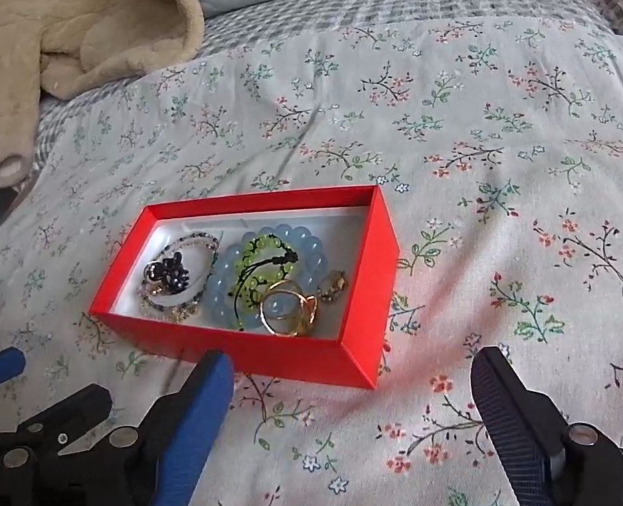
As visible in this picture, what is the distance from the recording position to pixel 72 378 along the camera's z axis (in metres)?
0.28

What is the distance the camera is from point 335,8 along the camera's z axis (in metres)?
0.51

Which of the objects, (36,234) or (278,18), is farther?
(278,18)

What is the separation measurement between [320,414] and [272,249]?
93 millimetres

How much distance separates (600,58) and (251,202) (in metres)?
0.36

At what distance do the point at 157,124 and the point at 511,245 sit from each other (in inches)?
18.93

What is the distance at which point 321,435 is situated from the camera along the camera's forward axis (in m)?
0.19

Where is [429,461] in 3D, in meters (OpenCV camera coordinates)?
(0.053, 0.099, 0.170)

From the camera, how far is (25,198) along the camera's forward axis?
62.0 centimetres

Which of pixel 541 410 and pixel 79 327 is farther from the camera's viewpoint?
pixel 79 327

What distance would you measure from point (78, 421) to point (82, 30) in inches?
39.08

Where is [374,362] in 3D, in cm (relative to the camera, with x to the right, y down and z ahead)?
(3.1, 5.6, 20.1)

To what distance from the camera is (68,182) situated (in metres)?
0.52

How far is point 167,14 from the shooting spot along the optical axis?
2.111 feet

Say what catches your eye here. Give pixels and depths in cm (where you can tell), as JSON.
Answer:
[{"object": "pale blue bead bracelet", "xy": [309, 240]}, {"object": "beige fleece garment", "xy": [73, 0], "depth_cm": 74.4}, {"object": "red box", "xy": [246, 352], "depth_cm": 20.2}, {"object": "black charm", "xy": [173, 276], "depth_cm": 24.4}, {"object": "green bead bracelet", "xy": [262, 259]}]

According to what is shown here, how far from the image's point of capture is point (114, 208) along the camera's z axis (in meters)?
0.41

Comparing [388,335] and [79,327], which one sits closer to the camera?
[388,335]

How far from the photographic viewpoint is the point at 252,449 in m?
0.20
